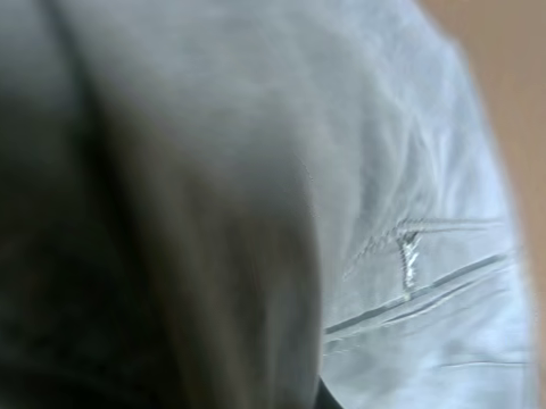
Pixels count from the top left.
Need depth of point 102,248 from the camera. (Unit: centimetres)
16.5 cm

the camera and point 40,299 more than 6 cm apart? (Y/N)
Y

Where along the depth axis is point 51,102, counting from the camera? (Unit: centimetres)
15.5 cm

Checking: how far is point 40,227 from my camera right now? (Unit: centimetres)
15.3 cm

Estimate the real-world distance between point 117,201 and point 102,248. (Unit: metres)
0.023 m

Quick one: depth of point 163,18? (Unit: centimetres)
19.0 cm

